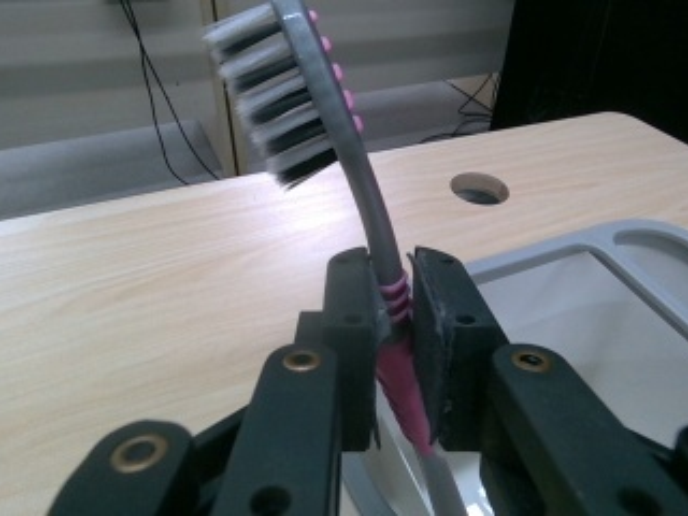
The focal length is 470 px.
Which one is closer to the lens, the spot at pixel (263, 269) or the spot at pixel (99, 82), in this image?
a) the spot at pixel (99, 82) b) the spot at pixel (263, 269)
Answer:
b)
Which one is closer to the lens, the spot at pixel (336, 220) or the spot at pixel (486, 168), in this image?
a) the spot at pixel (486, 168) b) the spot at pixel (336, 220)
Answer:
b)
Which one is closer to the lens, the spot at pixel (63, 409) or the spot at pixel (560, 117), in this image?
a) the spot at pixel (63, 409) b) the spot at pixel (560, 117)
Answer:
a)
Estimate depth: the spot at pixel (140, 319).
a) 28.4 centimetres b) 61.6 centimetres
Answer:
a)
